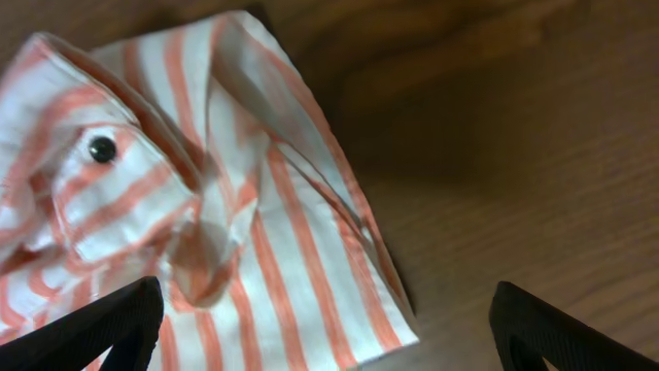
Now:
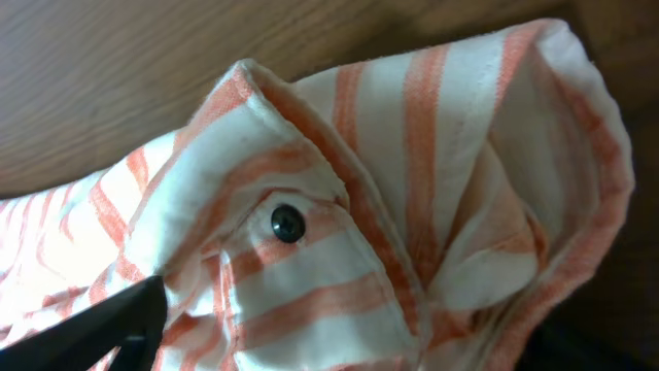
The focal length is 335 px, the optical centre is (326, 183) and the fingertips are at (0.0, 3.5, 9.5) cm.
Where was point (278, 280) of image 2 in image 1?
[101, 189]
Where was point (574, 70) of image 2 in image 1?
[264, 39]
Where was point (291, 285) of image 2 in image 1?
[111, 191]
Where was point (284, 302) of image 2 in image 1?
[107, 203]
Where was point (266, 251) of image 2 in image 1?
[89, 172]
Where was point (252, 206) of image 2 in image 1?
[71, 138]
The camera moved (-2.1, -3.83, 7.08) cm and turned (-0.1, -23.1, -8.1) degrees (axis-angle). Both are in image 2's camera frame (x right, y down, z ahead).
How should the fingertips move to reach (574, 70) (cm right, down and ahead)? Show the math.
Match in image 1: (264, 39)
Lens distortion: small
Without the rotation = (264, 39) rotated by (0.1, 23.1, 8.1) degrees = (422, 38)
Parallax in x = 422 - 574 = -152 px
Pixels from centre = 422 - 326 = 96 px
Depth = (focal length * move right - pixels from centre * move ahead) / parallax = (335 * (-2.1) - 96 * 7.08) / (-152) = (-703.5 - 679.68) / (-152) = -1383.18 / (-152) = 9.1 cm
Right of the camera = (x - centre x) * depth / focal length = (574 - 326) * 9.1 / 335 = 6.7 cm
Down from the camera = (y - centre y) * depth / focal length = (70 - 183) * 9.1 / 335 = -3.1 cm
From the fingertips = (right, down, depth) - fingertips = (6.7, -3.1, 9.1) - (0.0, 3.5, 9.5) = (6.7, -6.6, -0.4) cm
If I closed now, would that point be between the fingertips? no
